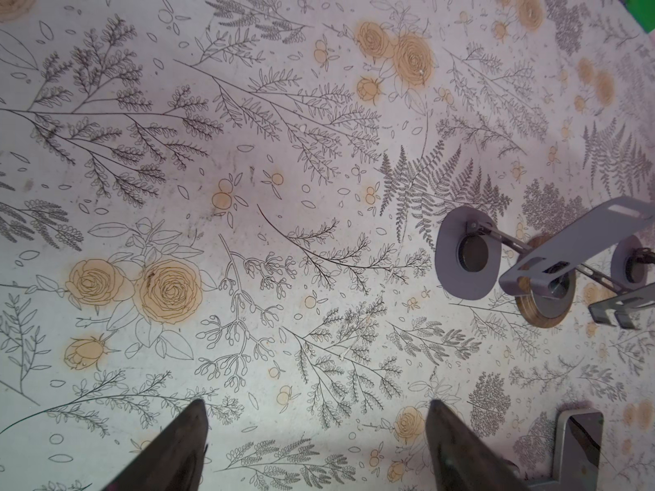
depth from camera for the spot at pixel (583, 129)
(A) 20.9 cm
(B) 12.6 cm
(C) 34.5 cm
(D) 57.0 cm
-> C
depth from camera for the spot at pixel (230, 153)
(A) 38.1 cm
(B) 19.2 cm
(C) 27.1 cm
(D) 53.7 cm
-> B
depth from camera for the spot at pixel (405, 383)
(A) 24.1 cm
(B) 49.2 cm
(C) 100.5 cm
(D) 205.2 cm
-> A
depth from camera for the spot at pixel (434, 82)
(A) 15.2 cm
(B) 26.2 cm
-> B
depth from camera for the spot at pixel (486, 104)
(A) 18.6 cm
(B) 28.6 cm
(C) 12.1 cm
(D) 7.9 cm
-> B
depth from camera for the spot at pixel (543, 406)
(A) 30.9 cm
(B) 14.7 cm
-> A
